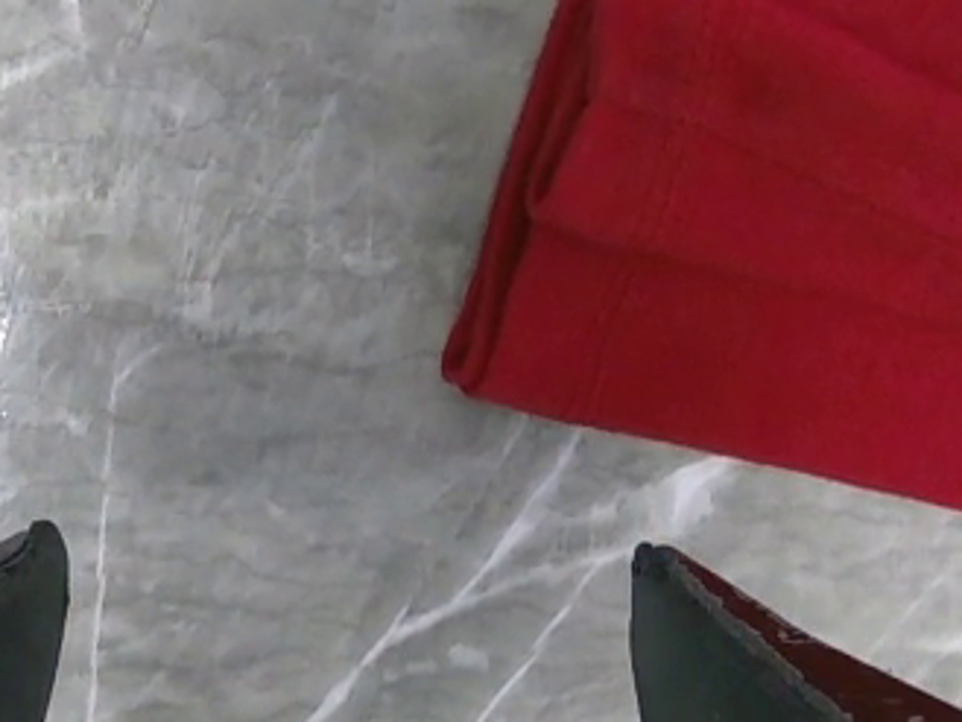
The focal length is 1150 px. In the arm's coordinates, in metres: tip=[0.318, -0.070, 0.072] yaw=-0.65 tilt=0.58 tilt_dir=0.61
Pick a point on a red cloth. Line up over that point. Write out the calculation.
Red cloth: at (916, 179)
Where the gripper would land: (294, 414)
Gap right in the picture ≈ 0.106 m
Gap up in the picture ≈ 0.042 m
Picture right, in the arm's axes = (cos(yaw), sin(yaw)) = (cos(-0.65), sin(-0.65)) = (0.796, -0.605)
Picture up, in the arm's axes = (-sin(yaw), cos(yaw)) = (0.605, 0.796)
Move = gap right × picture right + gap up × picture up = 0.106 × (0.796, -0.605) + 0.042 × (0.605, 0.796) = (0.110, -0.031) m
Goal = tip + move = (0.318, -0.070) + (0.110, -0.031) = (0.428, -0.101) m
Length of the move = √(0.110² + (-0.031)²) = 0.114 m
Lined up before moving (within 0.02 m)? 0.114 ≥ 0.02, so no
